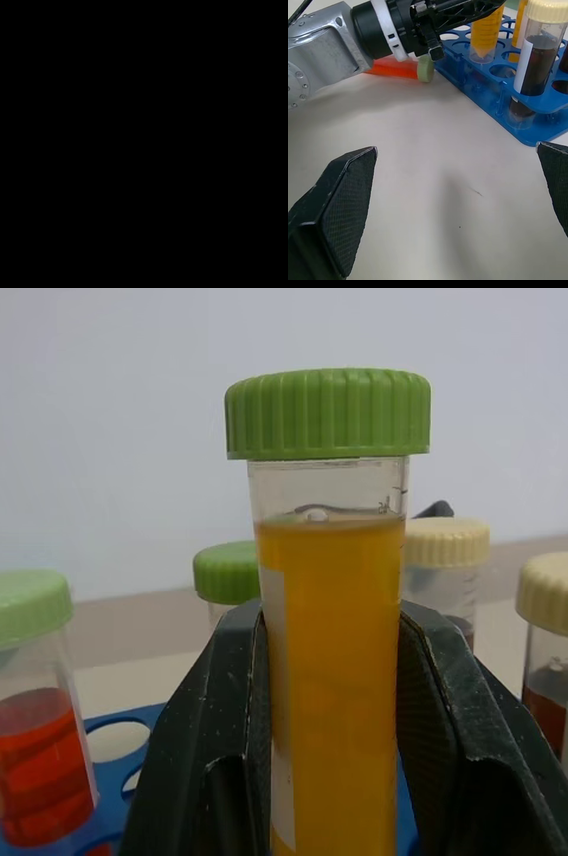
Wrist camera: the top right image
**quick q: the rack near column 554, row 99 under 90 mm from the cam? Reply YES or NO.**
NO

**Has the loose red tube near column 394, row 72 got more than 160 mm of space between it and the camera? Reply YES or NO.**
YES

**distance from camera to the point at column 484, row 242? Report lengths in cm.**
Around 15.1 cm

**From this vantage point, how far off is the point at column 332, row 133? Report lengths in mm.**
Around 236 mm

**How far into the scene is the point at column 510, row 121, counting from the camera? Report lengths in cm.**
Around 23.1 cm

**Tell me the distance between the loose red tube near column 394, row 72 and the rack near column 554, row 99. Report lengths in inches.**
Around 7.4 in

